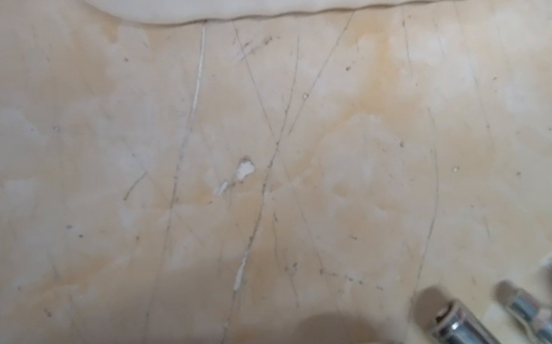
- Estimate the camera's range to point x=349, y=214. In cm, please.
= 12.0
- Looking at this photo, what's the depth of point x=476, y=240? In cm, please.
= 11.3
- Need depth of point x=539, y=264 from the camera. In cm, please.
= 10.8
